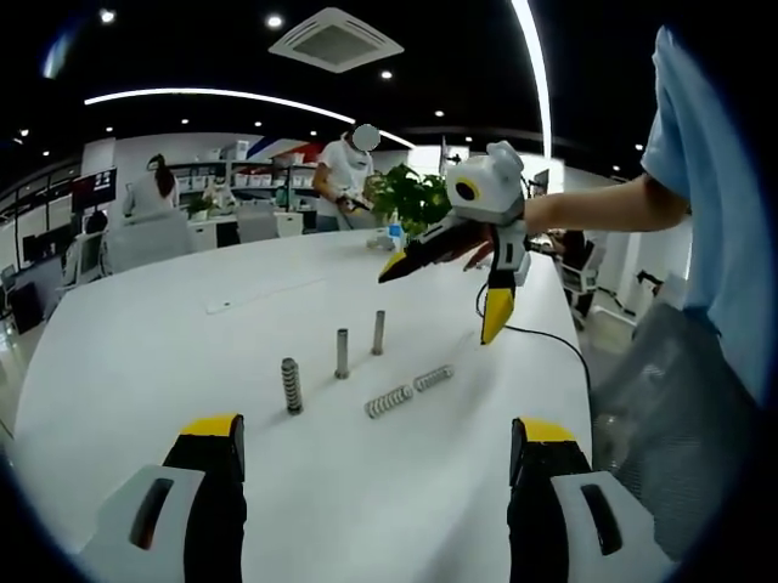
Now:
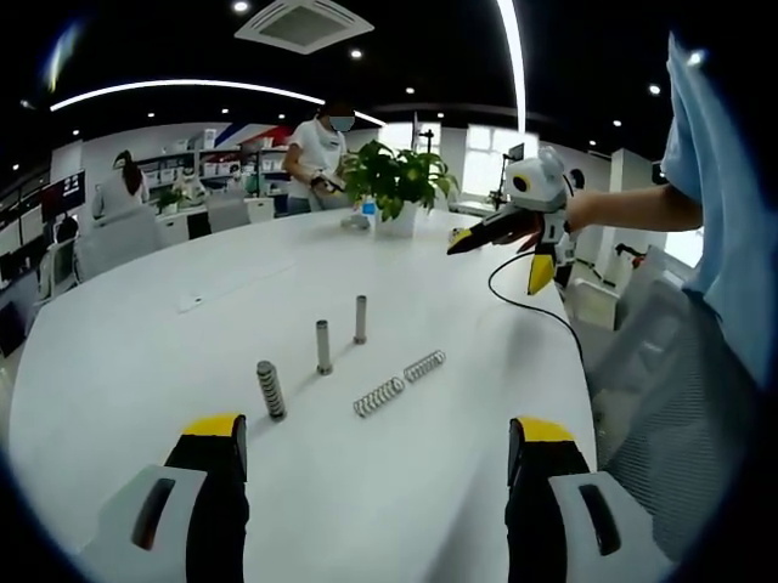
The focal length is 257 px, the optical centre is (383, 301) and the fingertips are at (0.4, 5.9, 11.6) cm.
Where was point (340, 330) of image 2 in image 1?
[359, 341]
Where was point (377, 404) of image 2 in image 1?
[387, 408]
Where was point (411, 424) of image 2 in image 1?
[416, 428]
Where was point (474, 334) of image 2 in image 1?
[483, 353]
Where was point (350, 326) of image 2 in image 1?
[369, 338]
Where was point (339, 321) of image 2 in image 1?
[359, 332]
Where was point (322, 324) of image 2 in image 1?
[343, 333]
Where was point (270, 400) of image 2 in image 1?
[290, 394]
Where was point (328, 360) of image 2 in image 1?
[346, 366]
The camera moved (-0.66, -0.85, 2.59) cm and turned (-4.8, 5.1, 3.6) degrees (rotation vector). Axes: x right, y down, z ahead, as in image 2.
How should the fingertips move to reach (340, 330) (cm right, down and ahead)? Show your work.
Match in image 1: (359, 341)
Lens distortion: small
Corrected for the turn = (359, 341) rotated by (4.8, -5.1, -3.6) degrees = (338, 322)
Shift in y = 322 - 330 = -8 px, too small to triangulate
Depth: about 32.4 cm
Right of the camera = (x - centre x) * depth / focal length = (340 - 383) * 32.4 / 257 = -5.4 cm
Down from the camera = (y - centre y) * depth / focal length = (330 - 301) * 32.4 / 257 = 3.7 cm
Offset = (right, down, depth) - fingertips = (-5.4, 3.7, 32.4) - (0.4, 5.9, 11.6) = (-5.8, -2.2, 20.8) cm
Between the fingers? no
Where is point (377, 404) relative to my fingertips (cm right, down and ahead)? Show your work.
Match in image 1: (387, 408)
Lens distortion: small
Corrected for the turn = (387, 408) rotated by (4.8, -5.1, -3.6) degrees = (370, 384)
Shift in y = 384 - 404 = -20 px
Pixels from centre = 384 - 301 = 83 px
Depth = (focal length * move down - pixels from centre * move ahead) / shift = (257 * (-0.85) - 83 * 2.59) / (-20) = (-218.45 - 214.97) / (-20) = -433.42 / (-20) = 21.7 cm
Right of the camera: about -0.5 cm
Down from the camera: about 9.2 cm
Offset = (right, down, depth) - fingertips = (-0.5, 9.2, 21.7) - (0.4, 5.9, 11.6) = (-0.9, 3.3, 10.1) cm
Between the fingers? no
